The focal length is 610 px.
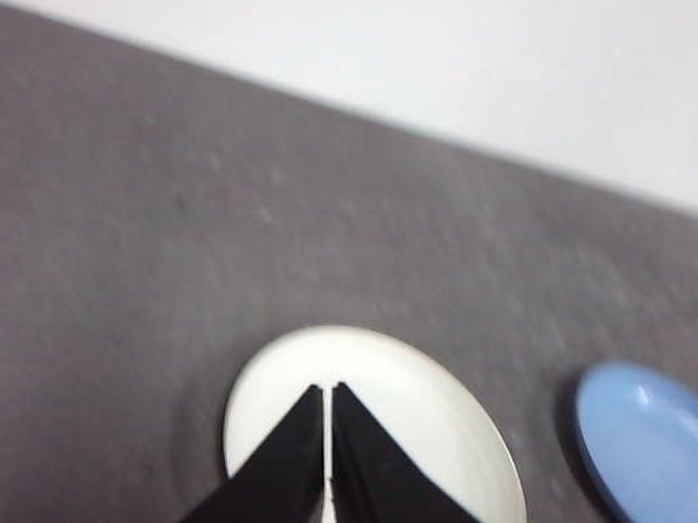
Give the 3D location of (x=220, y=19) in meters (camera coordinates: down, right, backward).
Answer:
(-0.274, -0.145, -0.690)

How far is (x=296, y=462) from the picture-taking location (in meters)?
0.090

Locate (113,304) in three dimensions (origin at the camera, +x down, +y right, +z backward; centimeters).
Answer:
(2.9, -16.2, -42.0)

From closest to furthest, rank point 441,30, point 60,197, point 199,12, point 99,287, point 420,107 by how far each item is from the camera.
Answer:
point 99,287 < point 60,197 < point 199,12 < point 441,30 < point 420,107

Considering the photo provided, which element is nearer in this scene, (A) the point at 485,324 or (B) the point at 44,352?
(B) the point at 44,352

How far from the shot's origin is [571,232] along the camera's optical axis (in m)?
0.789

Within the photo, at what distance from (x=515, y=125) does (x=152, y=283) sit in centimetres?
58.9

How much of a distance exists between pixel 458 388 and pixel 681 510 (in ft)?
0.676

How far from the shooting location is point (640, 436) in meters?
0.543

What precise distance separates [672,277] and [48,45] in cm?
78.5

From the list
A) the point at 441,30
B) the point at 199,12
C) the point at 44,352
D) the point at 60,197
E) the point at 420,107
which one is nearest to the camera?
the point at 44,352

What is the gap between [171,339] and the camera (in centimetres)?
41.9

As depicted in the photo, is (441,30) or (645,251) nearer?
(441,30)

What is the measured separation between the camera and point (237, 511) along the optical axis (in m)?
0.078

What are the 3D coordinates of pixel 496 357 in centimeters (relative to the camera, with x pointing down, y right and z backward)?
(8.4, 13.0, -54.7)

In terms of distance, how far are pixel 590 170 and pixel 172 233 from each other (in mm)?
671

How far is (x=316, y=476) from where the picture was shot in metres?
0.103

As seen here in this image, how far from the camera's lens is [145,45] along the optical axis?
696 mm

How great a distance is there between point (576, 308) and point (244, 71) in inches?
18.33

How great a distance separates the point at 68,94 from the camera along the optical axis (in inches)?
22.61

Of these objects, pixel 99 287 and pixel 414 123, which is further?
pixel 414 123

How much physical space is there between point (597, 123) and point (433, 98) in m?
0.247

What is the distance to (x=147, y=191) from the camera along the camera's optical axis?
20.43 inches
